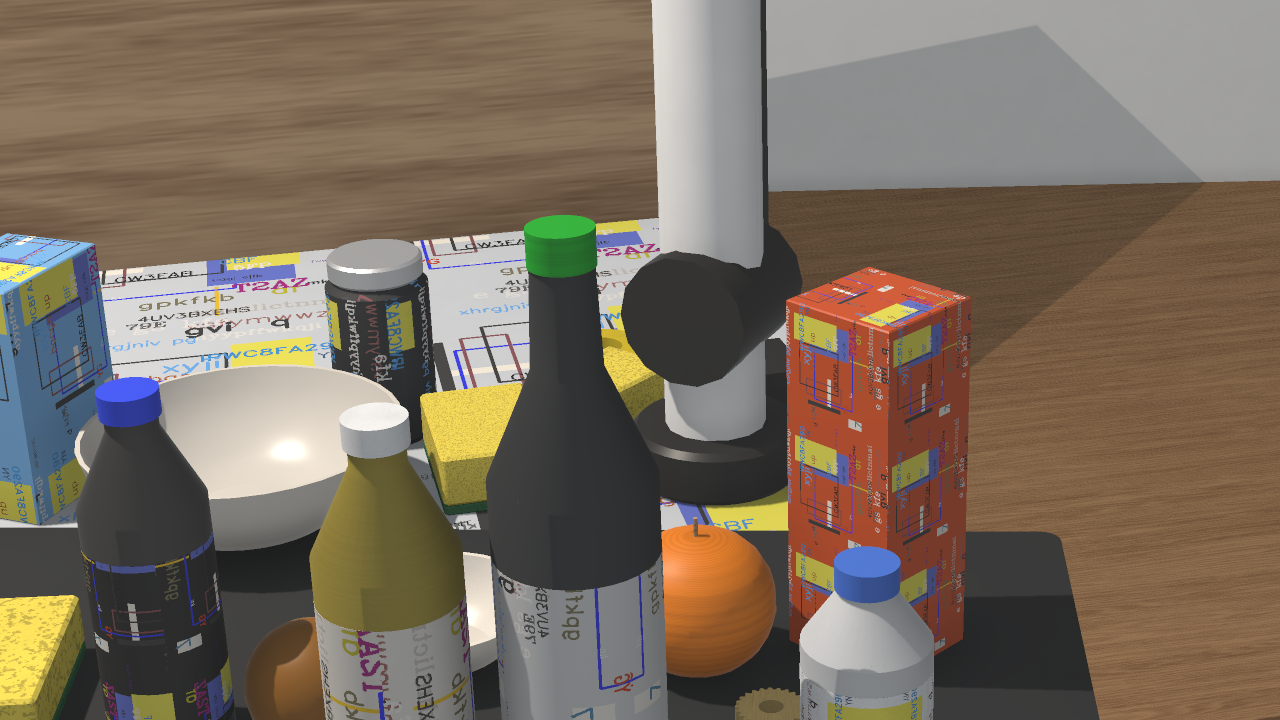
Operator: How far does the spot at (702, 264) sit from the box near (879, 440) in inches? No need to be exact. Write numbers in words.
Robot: nine inches
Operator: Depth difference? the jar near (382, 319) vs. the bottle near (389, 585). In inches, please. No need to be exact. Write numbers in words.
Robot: eighteen inches
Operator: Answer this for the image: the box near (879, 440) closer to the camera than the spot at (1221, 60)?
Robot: yep
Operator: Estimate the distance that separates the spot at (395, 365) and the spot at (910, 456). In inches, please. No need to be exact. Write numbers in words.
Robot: seventeen inches
